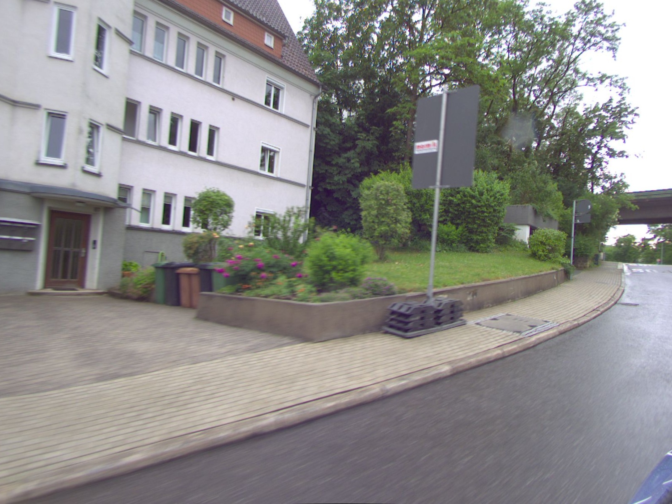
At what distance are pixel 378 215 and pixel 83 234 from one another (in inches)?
351

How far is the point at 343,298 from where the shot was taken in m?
6.60

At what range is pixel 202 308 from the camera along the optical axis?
8.08 meters

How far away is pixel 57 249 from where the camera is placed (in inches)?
483

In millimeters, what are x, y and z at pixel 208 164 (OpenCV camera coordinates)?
(-5138, -3440, 17002)

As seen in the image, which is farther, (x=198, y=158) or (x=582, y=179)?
(x=582, y=179)

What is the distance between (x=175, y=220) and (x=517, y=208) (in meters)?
15.1

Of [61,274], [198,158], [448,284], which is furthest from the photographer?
[198,158]

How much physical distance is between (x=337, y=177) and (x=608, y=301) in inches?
540

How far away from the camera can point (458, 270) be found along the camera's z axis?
409 inches

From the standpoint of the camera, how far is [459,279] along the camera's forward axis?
924cm

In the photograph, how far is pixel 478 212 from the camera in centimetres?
1685

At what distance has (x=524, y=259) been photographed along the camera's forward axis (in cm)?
1494

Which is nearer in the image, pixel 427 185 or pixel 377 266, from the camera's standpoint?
pixel 427 185

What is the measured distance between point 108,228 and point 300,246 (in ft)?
22.8

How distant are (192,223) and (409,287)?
838cm

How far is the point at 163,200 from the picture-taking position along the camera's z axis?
51.8ft

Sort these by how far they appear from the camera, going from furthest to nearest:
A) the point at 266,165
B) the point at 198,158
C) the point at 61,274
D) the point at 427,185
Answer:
the point at 266,165 → the point at 198,158 → the point at 61,274 → the point at 427,185

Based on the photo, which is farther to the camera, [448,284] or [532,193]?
[532,193]

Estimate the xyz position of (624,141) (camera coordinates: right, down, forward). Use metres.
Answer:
(27.21, -10.01, 38.50)

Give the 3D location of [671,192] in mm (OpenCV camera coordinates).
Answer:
(41072, -6987, 49881)

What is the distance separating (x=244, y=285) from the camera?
27.9 ft

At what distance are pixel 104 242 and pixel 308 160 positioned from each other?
10807 millimetres
